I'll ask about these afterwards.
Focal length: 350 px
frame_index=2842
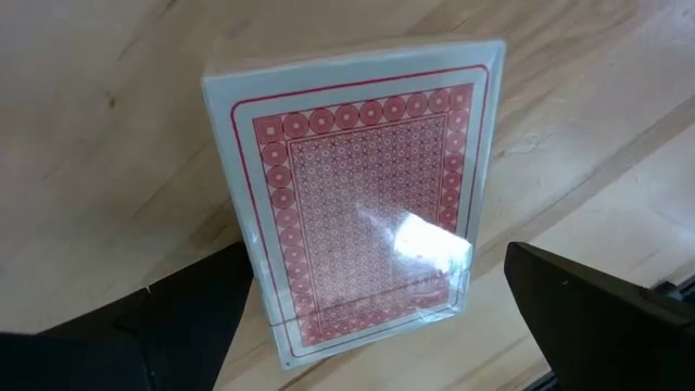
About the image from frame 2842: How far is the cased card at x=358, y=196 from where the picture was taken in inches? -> 3.7 inches.
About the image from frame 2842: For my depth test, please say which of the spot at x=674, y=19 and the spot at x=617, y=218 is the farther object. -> The spot at x=617, y=218.
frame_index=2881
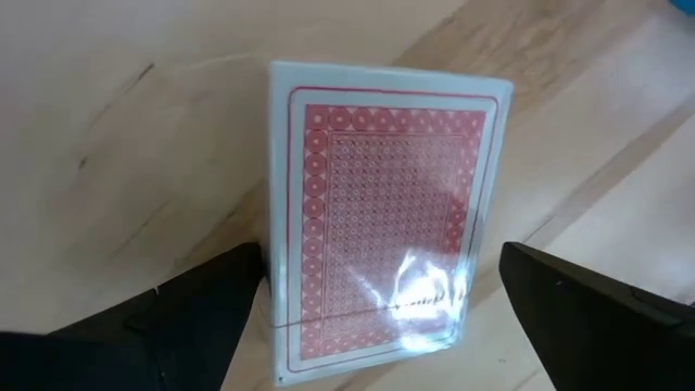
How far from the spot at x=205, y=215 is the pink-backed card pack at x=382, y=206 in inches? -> 1.9 inches.
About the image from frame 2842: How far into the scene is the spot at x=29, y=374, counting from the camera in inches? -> 1.6 inches.
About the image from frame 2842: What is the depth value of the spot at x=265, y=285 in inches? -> 3.9 inches.
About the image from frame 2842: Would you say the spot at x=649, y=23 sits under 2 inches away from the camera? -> No.
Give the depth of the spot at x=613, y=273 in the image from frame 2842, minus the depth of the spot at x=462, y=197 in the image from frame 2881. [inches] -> 2.2 inches.
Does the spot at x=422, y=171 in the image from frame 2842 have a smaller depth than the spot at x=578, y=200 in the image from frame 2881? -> Yes.
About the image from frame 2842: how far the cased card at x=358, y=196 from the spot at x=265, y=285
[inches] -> 1.4 inches.
